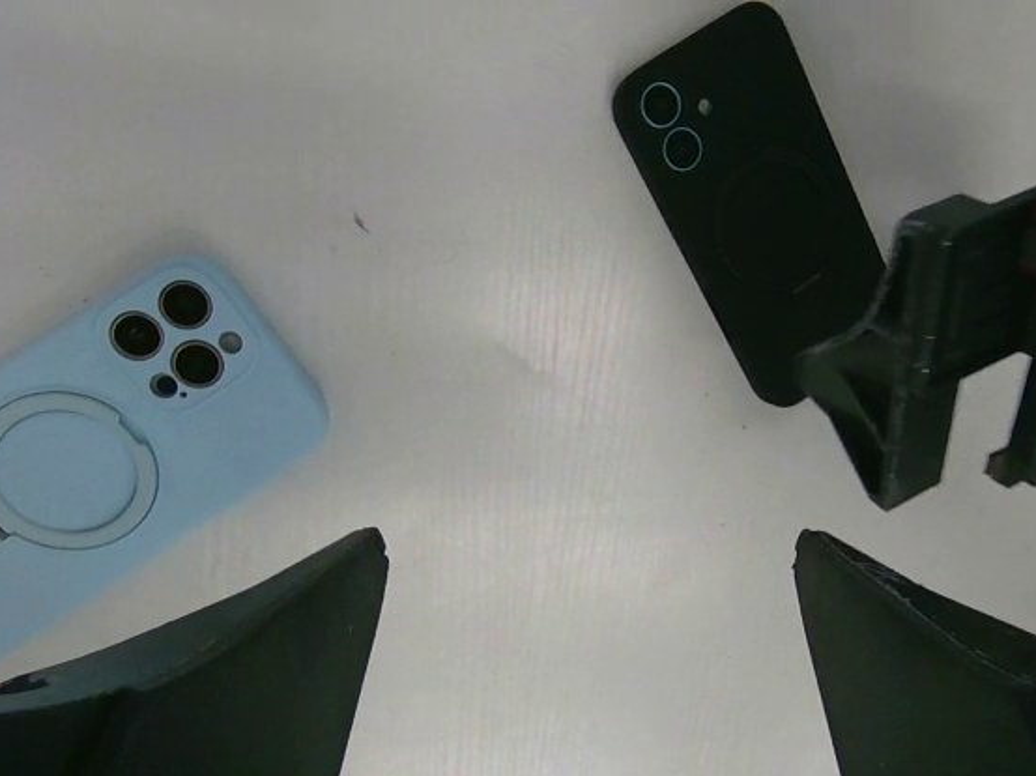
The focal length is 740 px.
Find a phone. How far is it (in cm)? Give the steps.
Location: (163, 402)
Endpoints: (37, 342), (169, 542)
Span in the image = sqrt((169 - 37)^2 + (542 - 342)^2) = 240 px
Physical span: about 7.8 cm
Distance from the camera = focal length * physical span / span in the image = 740 * 7.8 / 240 = 24.1 cm
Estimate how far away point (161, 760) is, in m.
0.07
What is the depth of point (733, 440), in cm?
32.1
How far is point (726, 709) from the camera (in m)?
0.36
